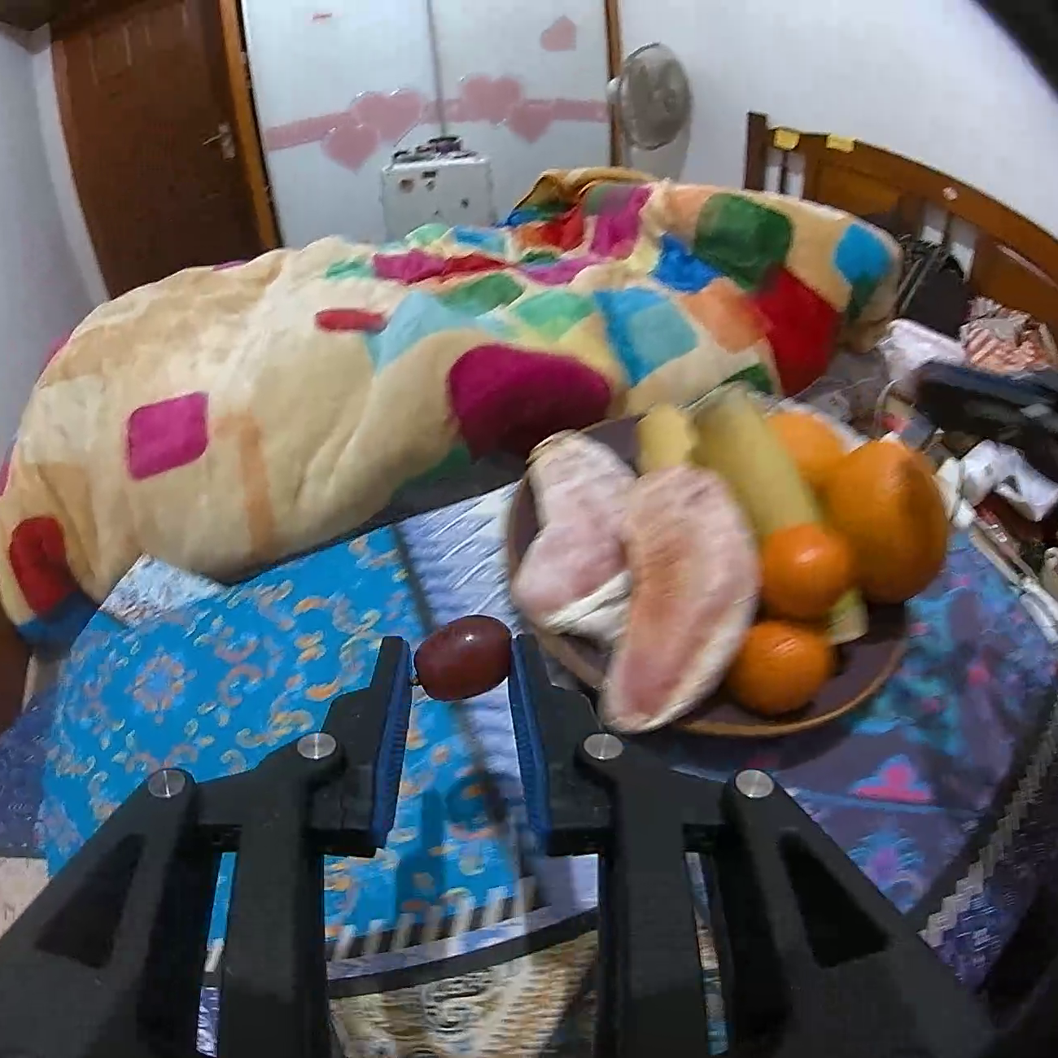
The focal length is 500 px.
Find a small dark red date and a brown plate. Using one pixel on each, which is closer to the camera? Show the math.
Small dark red date: at (462, 659), depth ~ 11.3 cm
Brown plate: at (865, 662), depth ~ 14.3 cm
Depths: 11.3 < 14.3
Closer to the camera: small dark red date
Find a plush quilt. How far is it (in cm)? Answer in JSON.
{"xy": [223, 420], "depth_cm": 40.4}
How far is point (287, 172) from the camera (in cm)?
142.9
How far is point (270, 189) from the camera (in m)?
1.449
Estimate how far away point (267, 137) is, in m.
1.306
